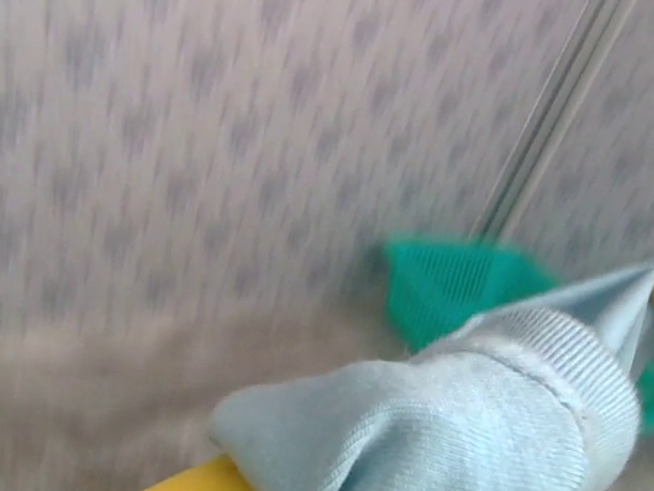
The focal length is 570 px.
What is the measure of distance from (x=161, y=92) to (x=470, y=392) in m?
0.527

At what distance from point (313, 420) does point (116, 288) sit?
0.610m

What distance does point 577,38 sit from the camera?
0.815 metres

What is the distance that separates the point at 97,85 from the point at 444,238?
1.938 feet

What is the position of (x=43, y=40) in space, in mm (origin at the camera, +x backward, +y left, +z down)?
(-456, 233, -168)

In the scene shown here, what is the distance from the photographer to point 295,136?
653 millimetres

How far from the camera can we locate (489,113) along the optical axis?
814mm

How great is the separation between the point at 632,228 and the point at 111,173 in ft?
2.205

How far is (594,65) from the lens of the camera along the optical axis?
82.3 centimetres

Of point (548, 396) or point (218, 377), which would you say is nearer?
point (548, 396)

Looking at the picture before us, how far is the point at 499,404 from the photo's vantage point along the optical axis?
0.214ft

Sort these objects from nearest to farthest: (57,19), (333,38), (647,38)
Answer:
1. (57,19)
2. (333,38)
3. (647,38)

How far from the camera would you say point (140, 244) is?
61.6 cm

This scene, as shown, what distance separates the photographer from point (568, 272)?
87.0 cm

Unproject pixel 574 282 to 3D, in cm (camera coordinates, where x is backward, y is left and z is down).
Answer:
(-86.3, -36.3, 5.5)

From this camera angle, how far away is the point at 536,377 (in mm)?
69

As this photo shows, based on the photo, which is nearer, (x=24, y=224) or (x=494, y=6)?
(x=24, y=224)

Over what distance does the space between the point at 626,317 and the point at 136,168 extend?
46.1 cm

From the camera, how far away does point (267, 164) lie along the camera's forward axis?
652 mm

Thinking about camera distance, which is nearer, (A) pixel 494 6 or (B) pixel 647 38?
(A) pixel 494 6

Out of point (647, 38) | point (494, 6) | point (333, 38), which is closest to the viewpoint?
point (333, 38)

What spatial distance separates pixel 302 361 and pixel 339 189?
22.1 centimetres

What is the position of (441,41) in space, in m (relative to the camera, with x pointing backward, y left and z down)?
(-0.694, -0.135, -0.242)
